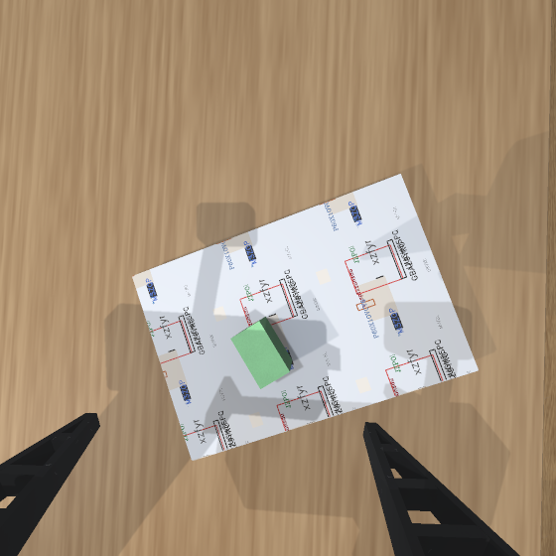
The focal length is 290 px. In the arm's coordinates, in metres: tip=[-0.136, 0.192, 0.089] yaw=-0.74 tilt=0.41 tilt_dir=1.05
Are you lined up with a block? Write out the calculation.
Block: pixel (262, 352)
Going straight down, the gripper lands at: (260, 370)
Offset right in the image ~ 0.001 m
Offset up in the image ~ 0.011 m
Image right, in the arm's axes = (cos(yaw), sin(yaw)) = (cos(-0.74), sin(-0.74)) = (0.738, -0.674)
Image up, in the arm's axes = (-sin(yaw), cos(yaw)) = (0.674, 0.738)
Move = offset right * image right + offset up * image up = 0.001 * (0.738, -0.674) + 0.011 * (0.674, 0.738) = (0.008, 0.007) m
New position = tip + move = (-0.136, 0.192) + (0.008, 0.007) = (-0.128, 0.199) m
Length of the move = sqrt(0.008**2 + 0.007**2) = 0.011 m
Lined up (within 0.02 m)? 0.011 < 0.02, so yes
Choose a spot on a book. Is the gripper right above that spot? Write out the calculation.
Book: pixel (323, 308)
Going straight down, the gripper lands at: (260, 370)
Offset right in the image ~ 0.039 m
Offset up in the image ~ 0.039 m
Image right, in the arm's axes = (cos(yaw), sin(yaw)) = (cos(-0.74), sin(-0.74)) = (0.738, -0.674)
Image up, in the arm's axes = (-sin(yaw), cos(yaw)) = (0.674, 0.738)
Move = offset right * image right + offset up * image up = 0.039 * (0.738, -0.674) + 0.039 * (0.674, 0.738) = (0.055, 0.002) m
New position = tip + move = (-0.136, 0.192) + (0.055, 0.002) = (-0.081, 0.194) m
Length of the move = sqrt(0.055**2 + 0.002**2) = 0.055 m
Lined up (within 0.02 m)? 0.055 >= 0.02, so no
